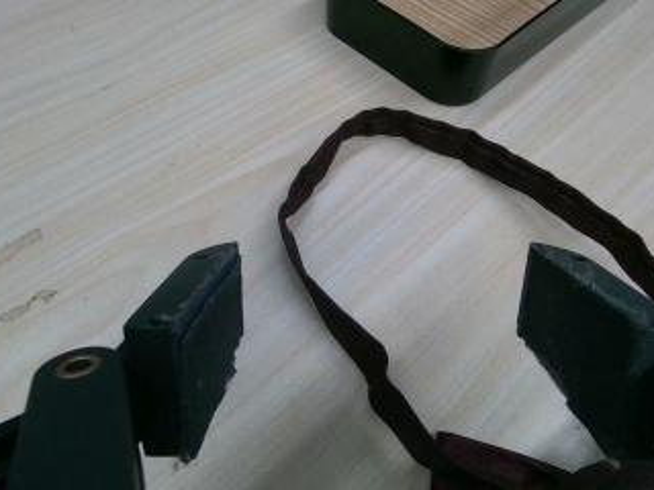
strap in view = yes
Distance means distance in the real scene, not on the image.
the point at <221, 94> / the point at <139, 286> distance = 9.8 centimeters
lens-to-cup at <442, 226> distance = can't see any cup
